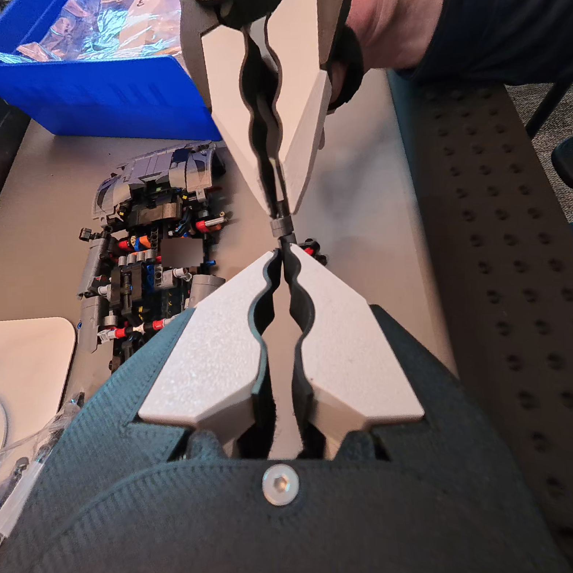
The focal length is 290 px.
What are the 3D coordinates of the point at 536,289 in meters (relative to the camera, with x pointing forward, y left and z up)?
(0.201, -0.169, -0.002)

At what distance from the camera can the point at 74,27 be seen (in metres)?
0.37

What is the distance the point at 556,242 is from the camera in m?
0.21

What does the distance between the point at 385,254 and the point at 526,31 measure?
198 mm

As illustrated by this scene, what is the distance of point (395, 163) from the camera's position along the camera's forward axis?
0.927 ft

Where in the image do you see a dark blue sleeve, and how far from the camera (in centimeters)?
[532, 2], 21.1 centimeters

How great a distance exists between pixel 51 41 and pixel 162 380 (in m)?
0.51

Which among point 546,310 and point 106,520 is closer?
point 106,520

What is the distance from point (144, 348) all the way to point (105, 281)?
20.1 centimetres

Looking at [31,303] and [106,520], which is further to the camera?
[31,303]

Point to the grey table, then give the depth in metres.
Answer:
[357, 195], 0.278 metres

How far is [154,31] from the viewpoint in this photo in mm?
328

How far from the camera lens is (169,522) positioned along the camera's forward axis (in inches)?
1.79

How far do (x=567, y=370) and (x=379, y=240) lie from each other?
14.9 cm

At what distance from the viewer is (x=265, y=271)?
0.11m

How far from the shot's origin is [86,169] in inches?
14.41

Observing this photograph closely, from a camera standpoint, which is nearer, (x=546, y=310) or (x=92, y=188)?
(x=546, y=310)

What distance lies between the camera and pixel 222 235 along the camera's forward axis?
29.3cm

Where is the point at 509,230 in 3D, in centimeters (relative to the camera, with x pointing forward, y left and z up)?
(21.8, -16.5, 4.2)
